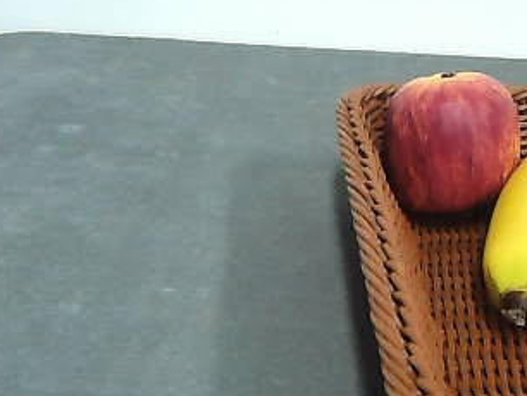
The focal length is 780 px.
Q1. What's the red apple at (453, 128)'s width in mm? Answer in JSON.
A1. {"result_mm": 64}

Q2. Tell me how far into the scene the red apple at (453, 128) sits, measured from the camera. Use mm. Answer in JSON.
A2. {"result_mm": 364}

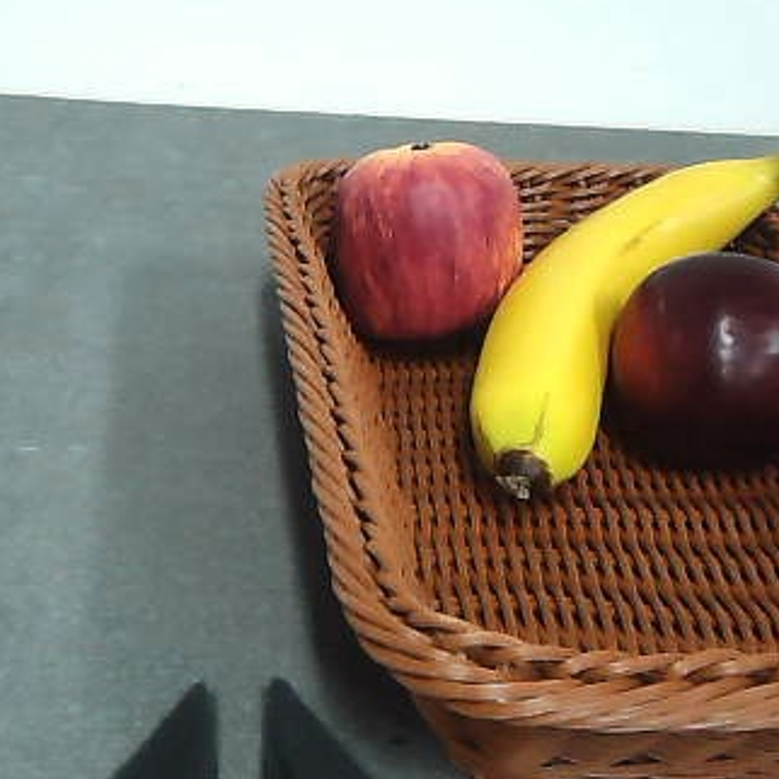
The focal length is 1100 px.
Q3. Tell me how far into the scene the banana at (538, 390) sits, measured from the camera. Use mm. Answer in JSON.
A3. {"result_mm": 320}

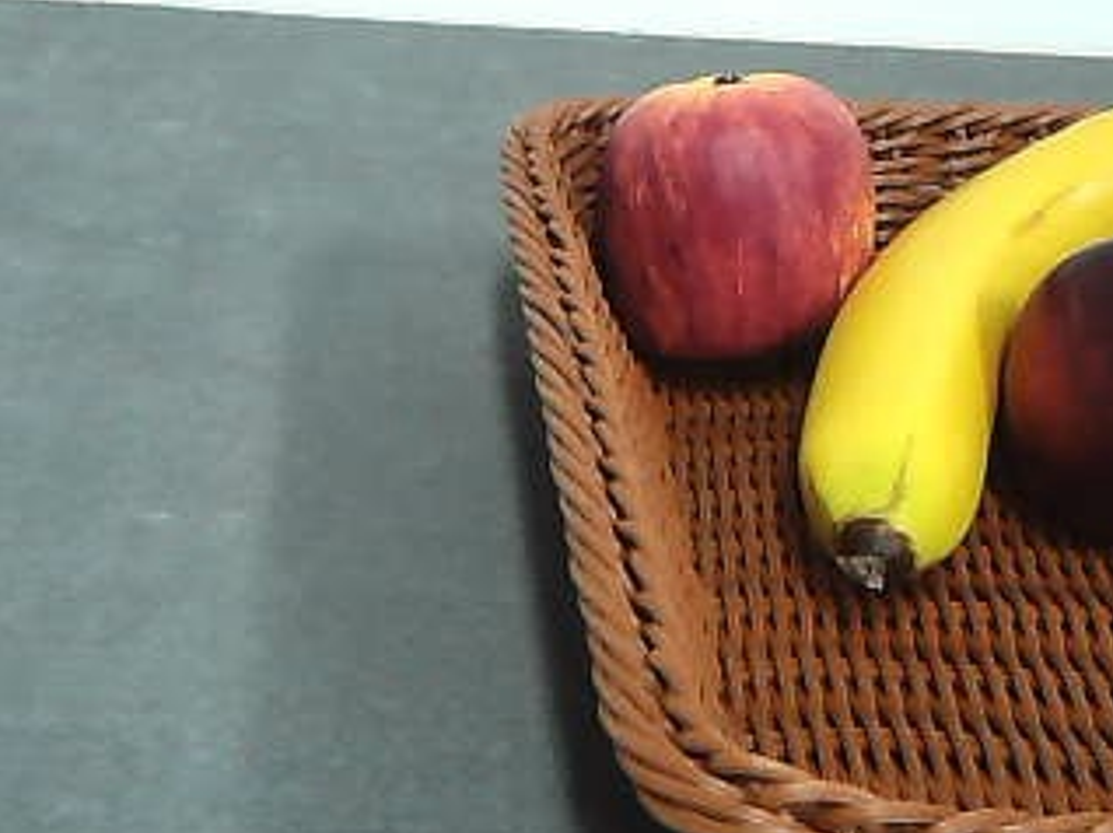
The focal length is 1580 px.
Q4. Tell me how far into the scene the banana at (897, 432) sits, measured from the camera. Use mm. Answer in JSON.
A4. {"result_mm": 320}

